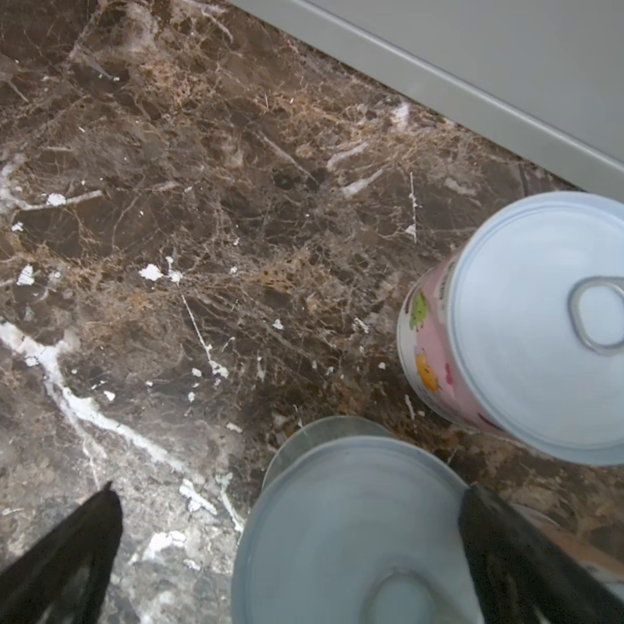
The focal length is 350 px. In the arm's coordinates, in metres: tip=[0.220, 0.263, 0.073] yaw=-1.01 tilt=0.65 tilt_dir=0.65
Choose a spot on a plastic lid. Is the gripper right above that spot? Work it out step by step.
Plastic lid: pixel (580, 328)
Where the gripper would land: (298, 453)
Error right in the image ≈ 0.086 m
Error up in the image ≈ 0.044 m
Image right, in the arm's axes = (cos(yaw), sin(yaw)) = (cos(-1.01), sin(-1.01)) = (0.532, -0.847)
Image up, in the arm's axes = (-sin(yaw), cos(yaw)) = (0.847, 0.532)
Move = error right * image right + error up * image up = 0.086 * (0.532, -0.847) + 0.044 * (0.847, 0.532) = (0.083, -0.049) m
Goal = tip + move = (0.220, 0.263) + (0.083, -0.049) = (0.303, 0.214) m
Length of the move = sqrt(0.083^2 + (-0.049)^2) = 0.096 m
Lined up (within 0.02 m)? 0.096 >= 0.02, so no
